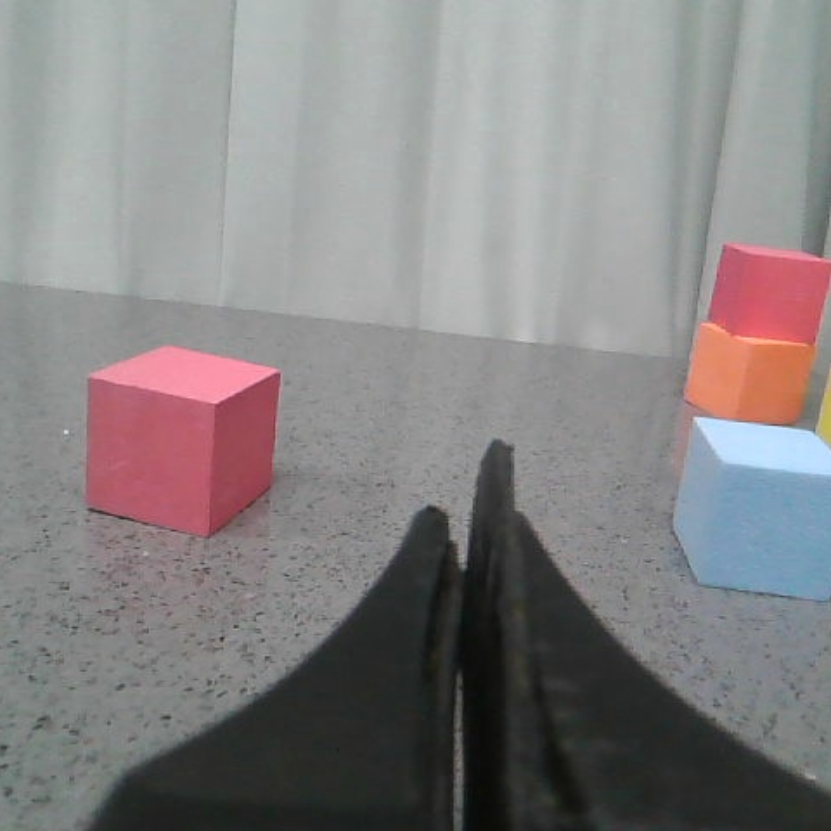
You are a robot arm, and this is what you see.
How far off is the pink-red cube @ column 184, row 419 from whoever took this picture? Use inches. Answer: Maybe 13.9 inches.
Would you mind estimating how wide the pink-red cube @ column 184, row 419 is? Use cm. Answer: I'd estimate 7.9 centimetres.
